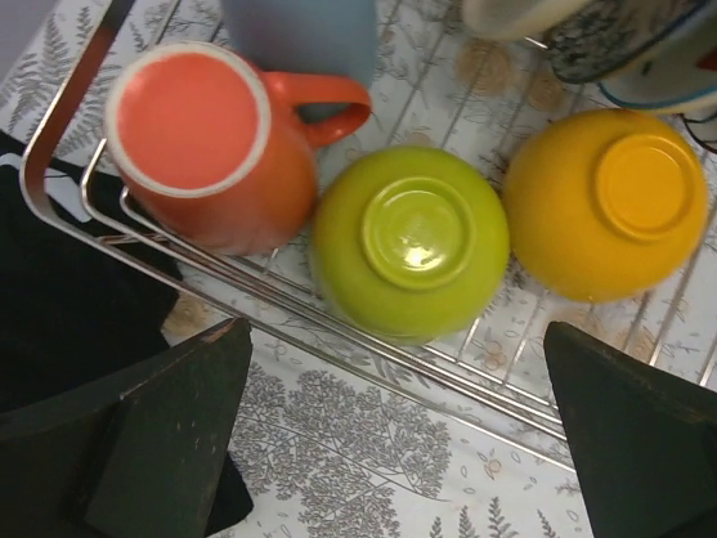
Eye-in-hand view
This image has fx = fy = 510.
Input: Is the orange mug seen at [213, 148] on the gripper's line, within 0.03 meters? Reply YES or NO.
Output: NO
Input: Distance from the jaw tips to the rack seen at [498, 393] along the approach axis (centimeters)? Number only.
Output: 6.0
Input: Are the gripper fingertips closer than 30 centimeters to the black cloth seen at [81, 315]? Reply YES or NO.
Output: YES
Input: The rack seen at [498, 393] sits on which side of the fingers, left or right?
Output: right
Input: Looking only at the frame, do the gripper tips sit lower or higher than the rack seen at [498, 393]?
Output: higher
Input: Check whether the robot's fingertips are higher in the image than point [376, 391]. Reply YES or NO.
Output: YES
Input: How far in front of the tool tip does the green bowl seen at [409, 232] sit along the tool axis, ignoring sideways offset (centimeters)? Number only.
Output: 7.8
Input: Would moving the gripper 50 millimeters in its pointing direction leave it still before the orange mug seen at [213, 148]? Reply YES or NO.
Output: YES
